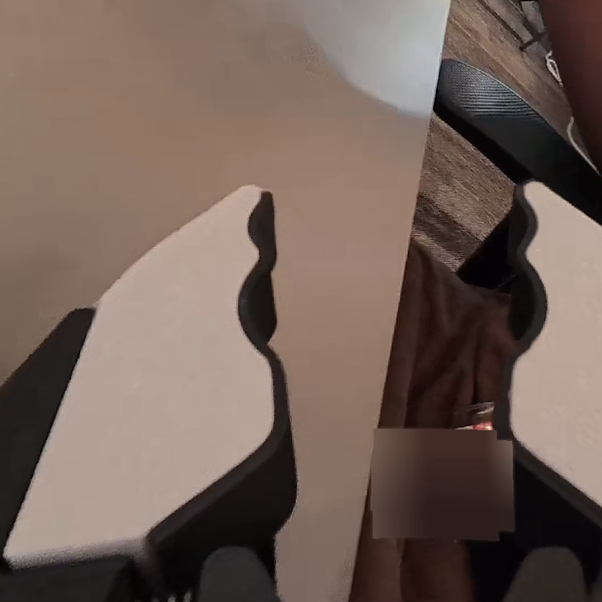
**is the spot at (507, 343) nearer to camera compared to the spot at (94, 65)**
No.

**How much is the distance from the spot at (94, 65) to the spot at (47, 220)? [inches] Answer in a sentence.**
The spot at (94, 65) and the spot at (47, 220) sit about 3.0 inches from each other.

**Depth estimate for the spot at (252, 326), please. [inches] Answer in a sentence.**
Relative to the camera, the spot at (252, 326) sits at a depth of 3.8 inches.

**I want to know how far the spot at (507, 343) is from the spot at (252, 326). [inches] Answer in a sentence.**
As the crow flies, the spot at (507, 343) to the spot at (252, 326) is 12.6 inches.

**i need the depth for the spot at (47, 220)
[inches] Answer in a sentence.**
The picture puts the spot at (47, 220) at a depth of 8.2 inches.

